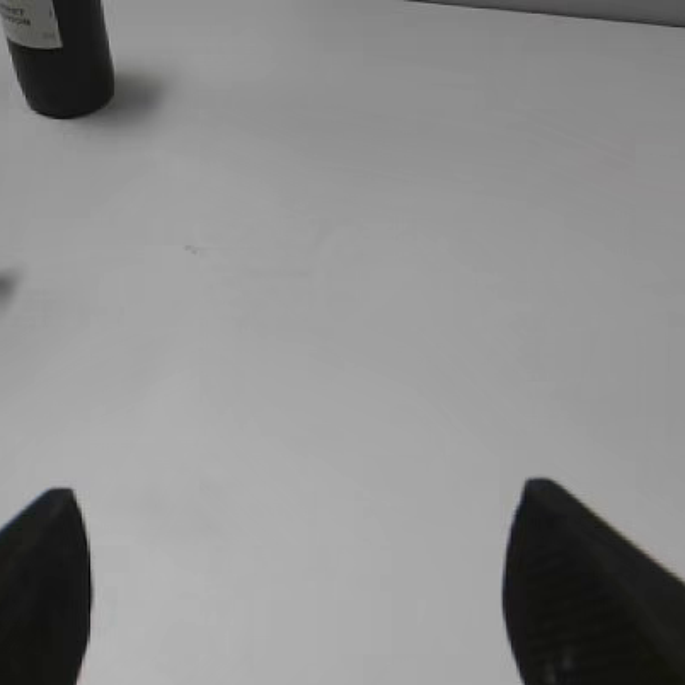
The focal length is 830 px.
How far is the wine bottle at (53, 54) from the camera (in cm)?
48.9
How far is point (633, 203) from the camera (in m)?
0.479
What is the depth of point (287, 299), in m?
0.428
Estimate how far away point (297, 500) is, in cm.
35.5
